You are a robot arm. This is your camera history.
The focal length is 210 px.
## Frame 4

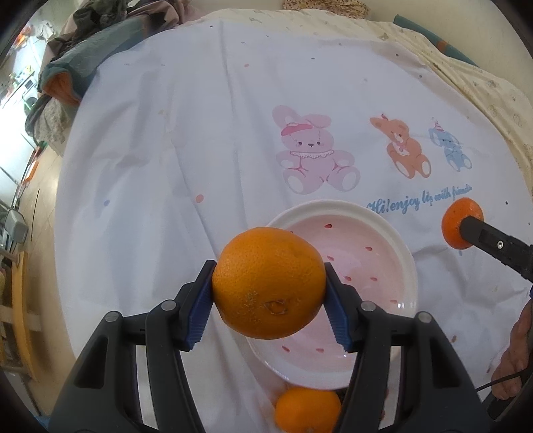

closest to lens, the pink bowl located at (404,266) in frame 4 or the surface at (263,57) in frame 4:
the pink bowl located at (404,266) in frame 4
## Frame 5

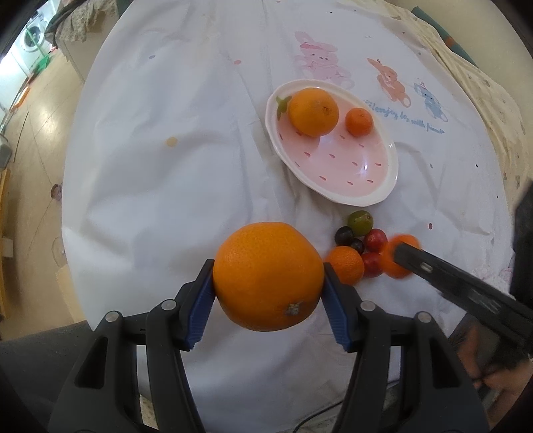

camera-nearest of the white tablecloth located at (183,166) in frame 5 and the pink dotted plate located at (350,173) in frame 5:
the white tablecloth
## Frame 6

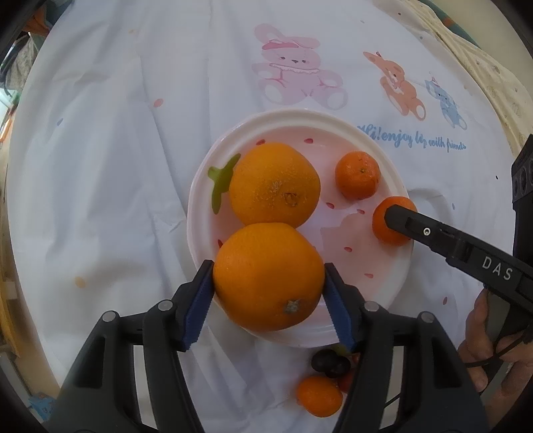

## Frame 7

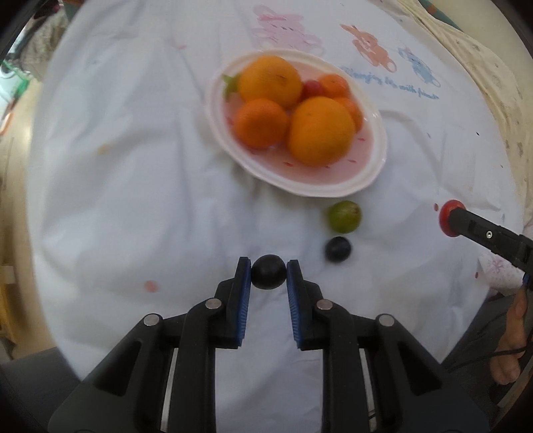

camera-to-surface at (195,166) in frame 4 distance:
24.4 centimetres
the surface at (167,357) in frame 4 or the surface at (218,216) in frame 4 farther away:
the surface at (218,216) in frame 4
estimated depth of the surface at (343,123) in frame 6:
17.7 centimetres
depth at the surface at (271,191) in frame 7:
17.7 centimetres
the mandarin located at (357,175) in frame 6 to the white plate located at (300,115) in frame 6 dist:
7.5 centimetres
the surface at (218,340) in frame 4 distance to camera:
16.4 centimetres
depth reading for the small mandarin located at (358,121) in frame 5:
24.6 centimetres
